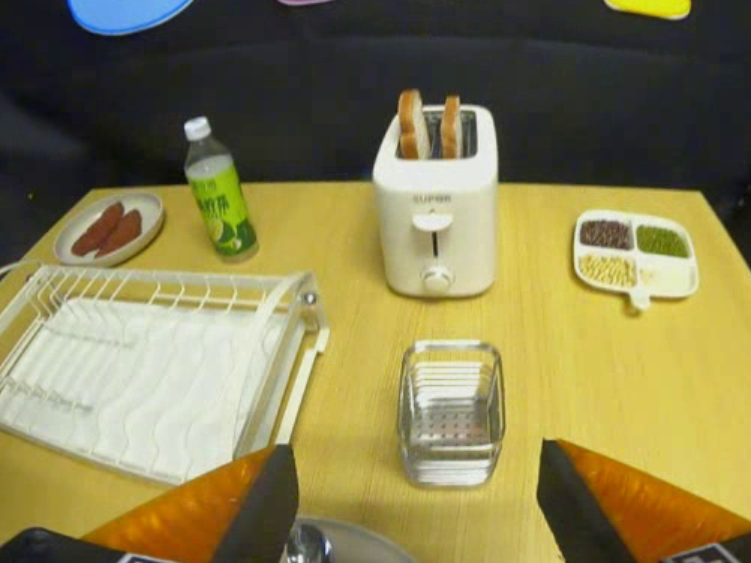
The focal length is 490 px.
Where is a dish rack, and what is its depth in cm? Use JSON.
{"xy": [131, 366], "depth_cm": 46.4}
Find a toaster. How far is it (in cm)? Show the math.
Location: (430, 189)
Opposite edges: (376, 200), (496, 200)
Apparent span = 496 − 376 = 120 px
True span ≈ 11.4 cm
Depth = focal length × true span ÷ apparent span = 490 × 11.4 ÷ 120 = 46.5 cm
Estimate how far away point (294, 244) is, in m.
0.638
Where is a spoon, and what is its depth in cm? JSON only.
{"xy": [311, 553], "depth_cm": 29.0}
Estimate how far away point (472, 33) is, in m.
0.665
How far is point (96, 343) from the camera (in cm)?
49.2
